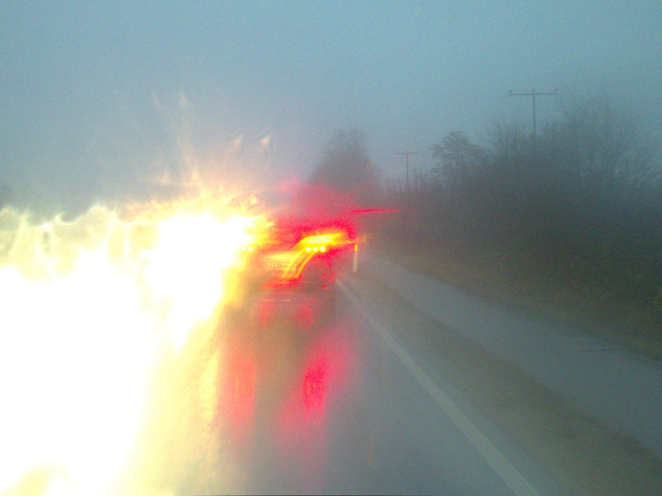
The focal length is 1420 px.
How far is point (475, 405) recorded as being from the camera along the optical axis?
12.1 m

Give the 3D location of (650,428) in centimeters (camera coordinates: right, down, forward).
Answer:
(269, 151, 1199)

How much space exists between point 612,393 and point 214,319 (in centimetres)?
823

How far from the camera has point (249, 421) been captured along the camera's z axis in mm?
21107

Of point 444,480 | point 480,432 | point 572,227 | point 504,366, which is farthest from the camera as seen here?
point 572,227

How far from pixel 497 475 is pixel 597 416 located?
415 cm

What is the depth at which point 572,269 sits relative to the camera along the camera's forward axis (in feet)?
104

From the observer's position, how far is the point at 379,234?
44344 mm

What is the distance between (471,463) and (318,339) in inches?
472

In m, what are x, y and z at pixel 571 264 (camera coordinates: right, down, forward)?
(5.64, 0.39, 33.40)

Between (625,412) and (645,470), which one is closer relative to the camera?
(645,470)

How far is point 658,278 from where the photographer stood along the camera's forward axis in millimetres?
24644

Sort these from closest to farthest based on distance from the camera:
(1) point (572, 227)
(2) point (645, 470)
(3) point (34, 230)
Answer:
1. (2) point (645, 470)
2. (3) point (34, 230)
3. (1) point (572, 227)

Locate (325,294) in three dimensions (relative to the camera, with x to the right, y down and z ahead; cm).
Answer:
(-9, 68, 2105)

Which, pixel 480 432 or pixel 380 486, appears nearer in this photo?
pixel 380 486

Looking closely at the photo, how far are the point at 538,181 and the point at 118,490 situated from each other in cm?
2853

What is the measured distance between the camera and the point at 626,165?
157ft

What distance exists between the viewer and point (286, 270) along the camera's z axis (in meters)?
21.1

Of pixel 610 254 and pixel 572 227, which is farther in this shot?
pixel 572 227

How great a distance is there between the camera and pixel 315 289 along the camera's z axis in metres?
21.0

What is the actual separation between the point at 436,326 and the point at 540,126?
145 feet

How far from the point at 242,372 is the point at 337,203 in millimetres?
2890

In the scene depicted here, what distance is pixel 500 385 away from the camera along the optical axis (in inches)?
559
